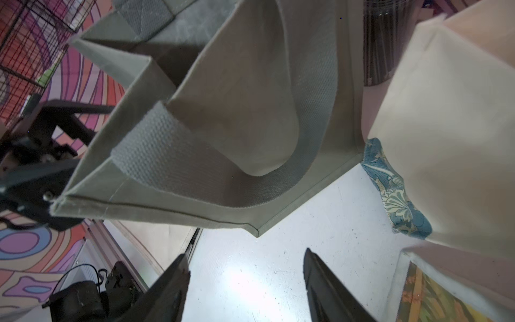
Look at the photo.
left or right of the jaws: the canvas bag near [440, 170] right
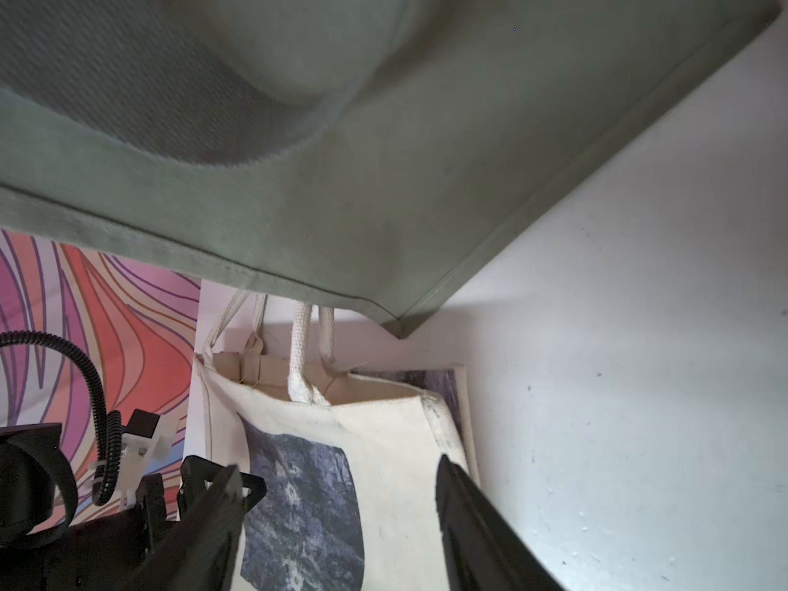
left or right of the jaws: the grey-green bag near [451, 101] right
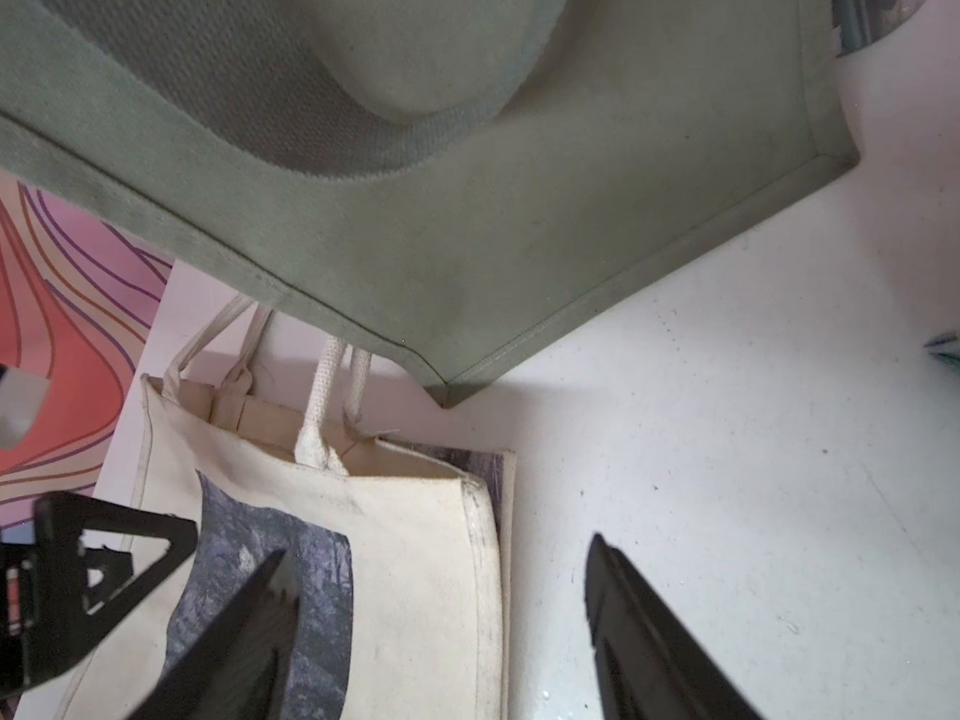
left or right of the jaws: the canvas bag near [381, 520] left
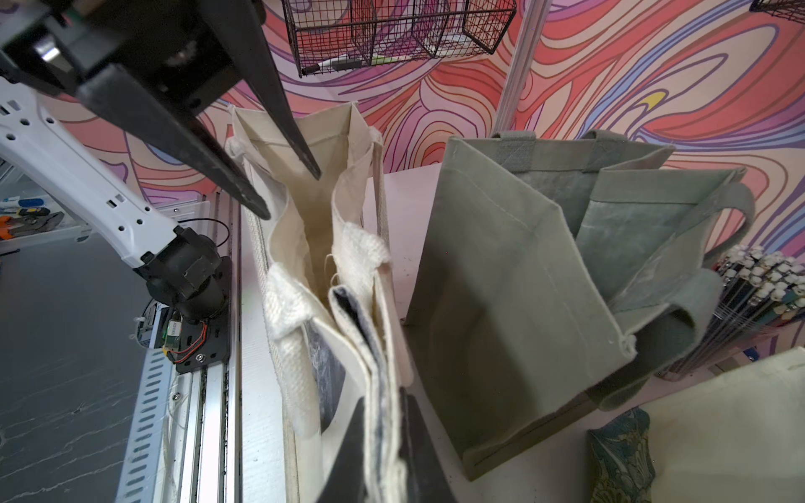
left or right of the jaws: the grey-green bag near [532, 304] right
